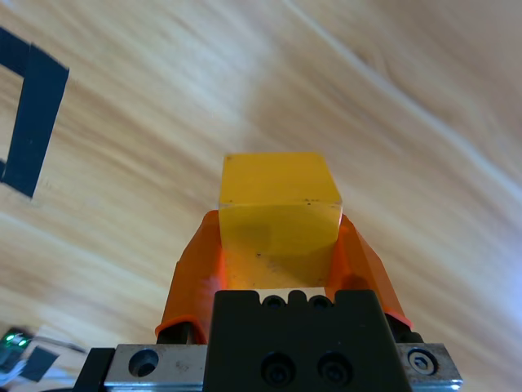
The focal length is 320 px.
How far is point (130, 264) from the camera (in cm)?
24.4
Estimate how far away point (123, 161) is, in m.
0.191
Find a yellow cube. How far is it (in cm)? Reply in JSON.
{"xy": [279, 212], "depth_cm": 11.1}
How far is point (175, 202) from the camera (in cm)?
20.6
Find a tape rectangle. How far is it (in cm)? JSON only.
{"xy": [28, 110], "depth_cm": 17.8}
